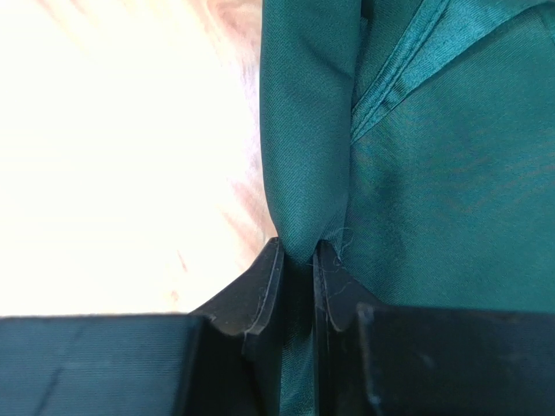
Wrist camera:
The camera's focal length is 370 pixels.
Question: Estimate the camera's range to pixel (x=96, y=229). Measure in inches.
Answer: 6.7 in

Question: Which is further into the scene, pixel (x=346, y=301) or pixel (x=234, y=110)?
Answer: pixel (x=234, y=110)

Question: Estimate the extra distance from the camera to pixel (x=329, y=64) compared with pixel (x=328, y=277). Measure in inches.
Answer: 1.3 in

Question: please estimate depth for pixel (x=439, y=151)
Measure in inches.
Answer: 5.7 in

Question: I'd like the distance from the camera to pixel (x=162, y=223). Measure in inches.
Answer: 6.5 in

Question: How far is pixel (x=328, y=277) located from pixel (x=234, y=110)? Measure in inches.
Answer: 3.3 in

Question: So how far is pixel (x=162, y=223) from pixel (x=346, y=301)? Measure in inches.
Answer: 4.1 in

